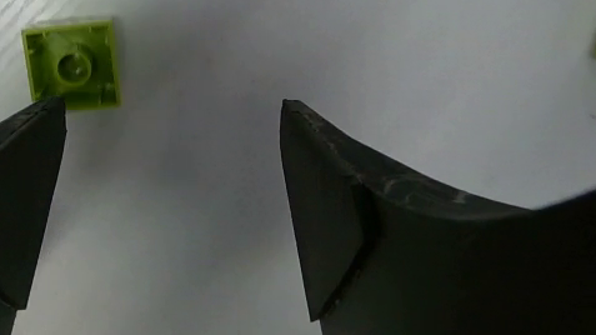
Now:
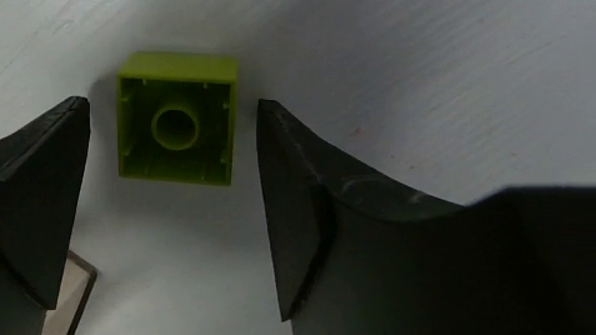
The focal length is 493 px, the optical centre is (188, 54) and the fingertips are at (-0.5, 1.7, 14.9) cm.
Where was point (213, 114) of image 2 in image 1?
[100, 52]
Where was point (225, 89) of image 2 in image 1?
[105, 30]
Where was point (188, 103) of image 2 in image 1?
[80, 47]
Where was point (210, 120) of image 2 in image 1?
[99, 57]
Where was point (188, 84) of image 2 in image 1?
[77, 31]
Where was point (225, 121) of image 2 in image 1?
[109, 55]
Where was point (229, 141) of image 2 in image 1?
[114, 69]
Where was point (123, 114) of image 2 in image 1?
[31, 65]
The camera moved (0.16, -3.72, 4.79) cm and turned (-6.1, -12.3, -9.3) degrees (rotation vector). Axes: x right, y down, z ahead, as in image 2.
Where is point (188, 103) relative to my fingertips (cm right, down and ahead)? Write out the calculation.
Same point in image 1: (80, 47)
Lens distortion: small
With the camera's turn undone = (80, 47) rotated by (6.1, 12.3, 9.3) degrees = (193, -14)
Parallax in y = -14 - 103 = -117 px
Pixels from centre = -14 - 54 = -68 px
Depth = (focal length * move down - pixels from centre * move ahead) / parallax = (493 * (-3.72) - (-68) * 4.79) / (-117) = (-1833.96 - (-325.72)) / (-117) = -1508.24 / (-117) = 12.9 cm
Right of the camera = (x - centre x) * depth / focal length = (188 - 188) * 12.9 / 493 = 0.0 cm
Down from the camera = (y - centre y) * depth / focal length = (103 - 54) * 12.9 / 493 = 1.3 cm
From the fingertips = (right, down, depth) - fingertips = (0.0, 1.3, 12.9) - (-0.5, 1.7, 14.9) = (0.5, -0.4, -2.0) cm
Between the fingers? no
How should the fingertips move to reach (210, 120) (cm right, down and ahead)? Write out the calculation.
Same point in image 1: (99, 57)
Lens distortion: small
With the camera's turn undone = (99, 57) rotated by (6.1, 12.3, 9.3) degrees = (210, -1)
Parallax in y = -1 - 120 = -121 px
Pixels from centre = -1 - 54 = -55 px
Depth = (focal length * move down - pixels from centre * move ahead) / parallax = (493 * (-3.72) - (-55) * 4.79) / (-121) = (-1833.96 - (-263.45)) / (-121) = -1570.51 / (-121) = 13.0 cm
Right of the camera = (x - centre x) * depth / focal length = (210 - 188) * 13.0 / 493 = 0.6 cm
Down from the camera = (y - centre y) * depth / focal length = (120 - 54) * 13.0 / 493 = 1.7 cm
From the fingertips = (right, down, depth) - fingertips = (0.6, 1.7, 13.0) - (-0.5, 1.7, 14.9) = (1.1, 0.0, -1.9) cm
Between the fingers? maybe
